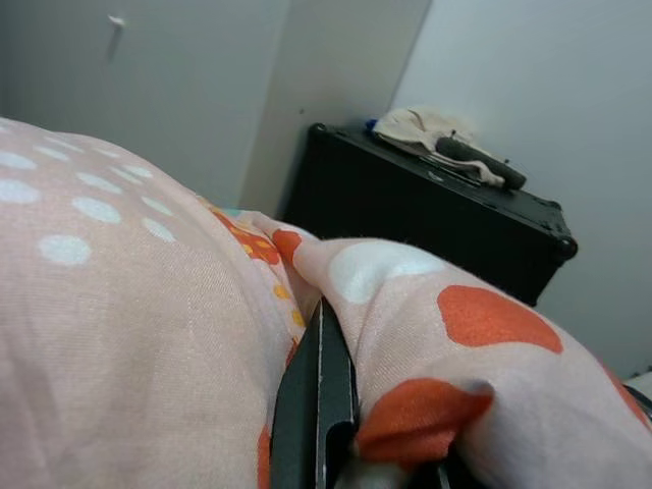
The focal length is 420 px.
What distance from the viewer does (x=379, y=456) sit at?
6.2 centimetres

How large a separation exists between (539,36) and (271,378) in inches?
42.17

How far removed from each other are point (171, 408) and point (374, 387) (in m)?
0.032

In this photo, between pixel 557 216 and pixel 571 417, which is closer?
pixel 571 417

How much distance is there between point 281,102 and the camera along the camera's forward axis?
716 millimetres

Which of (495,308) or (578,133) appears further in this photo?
(578,133)

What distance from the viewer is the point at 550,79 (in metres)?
0.916

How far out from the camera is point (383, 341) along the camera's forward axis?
0.241 feet

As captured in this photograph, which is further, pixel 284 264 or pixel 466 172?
pixel 466 172

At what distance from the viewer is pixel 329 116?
2.856ft

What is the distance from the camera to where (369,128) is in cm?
93.7

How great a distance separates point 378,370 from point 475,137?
105.6 cm

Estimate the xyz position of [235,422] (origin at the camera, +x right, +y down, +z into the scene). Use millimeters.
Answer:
(-15, 29, 67)

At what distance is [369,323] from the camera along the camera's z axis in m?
0.078

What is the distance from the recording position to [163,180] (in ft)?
0.433

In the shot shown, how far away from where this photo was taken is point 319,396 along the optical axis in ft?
0.227

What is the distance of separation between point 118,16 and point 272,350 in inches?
36.15

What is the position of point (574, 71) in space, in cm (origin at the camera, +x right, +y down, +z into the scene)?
(53.2, -37.0, 89.2)

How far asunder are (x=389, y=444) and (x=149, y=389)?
0.037 metres

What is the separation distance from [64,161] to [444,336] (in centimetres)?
8.6

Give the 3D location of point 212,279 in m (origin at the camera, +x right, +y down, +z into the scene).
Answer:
(-0.023, 0.007, 0.084)

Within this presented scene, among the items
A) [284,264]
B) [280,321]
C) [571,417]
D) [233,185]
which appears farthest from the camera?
[233,185]

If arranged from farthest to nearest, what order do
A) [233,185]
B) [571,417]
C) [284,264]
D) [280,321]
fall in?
[233,185] → [284,264] → [280,321] → [571,417]
